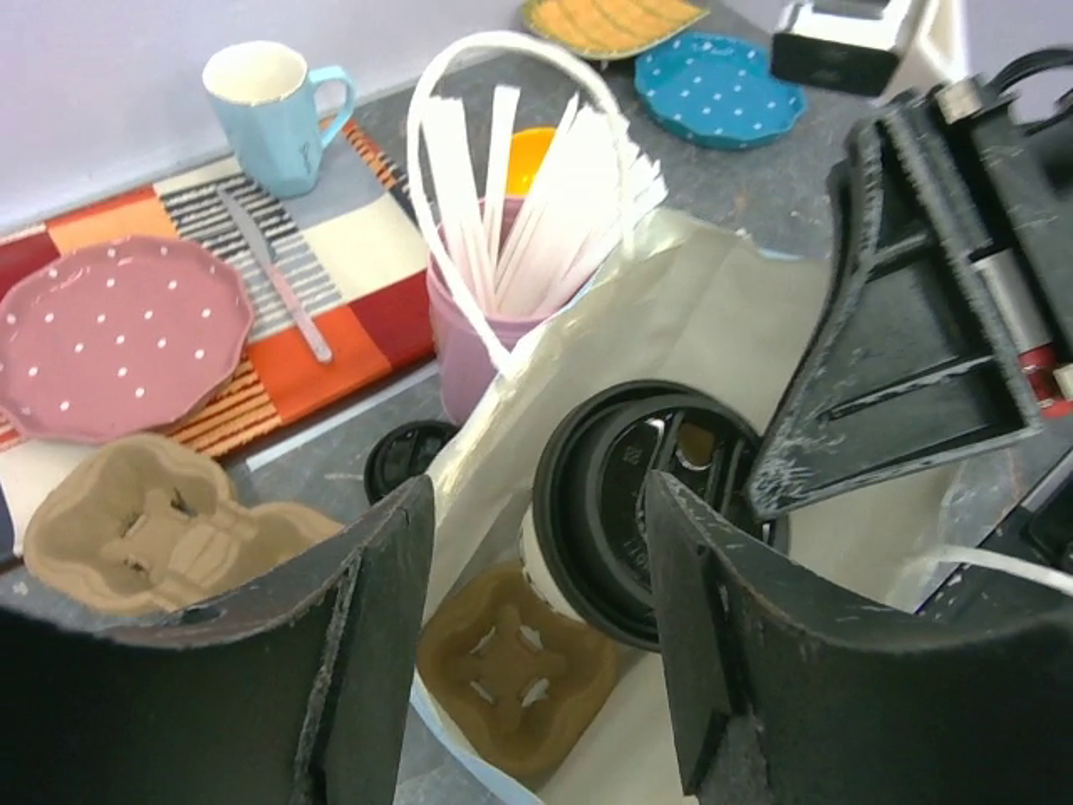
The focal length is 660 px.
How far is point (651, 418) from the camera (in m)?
0.211
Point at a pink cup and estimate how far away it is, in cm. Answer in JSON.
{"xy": [466, 373], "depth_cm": 43.7}
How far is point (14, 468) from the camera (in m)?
0.462
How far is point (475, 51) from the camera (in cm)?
76.9
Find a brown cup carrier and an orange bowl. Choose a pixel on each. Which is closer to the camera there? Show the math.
Brown cup carrier: at (143, 532), depth ≈ 43.4 cm
Orange bowl: at (530, 143), depth ≈ 61.4 cm
Comparison: 43.4 < 61.4
Answer: brown cup carrier
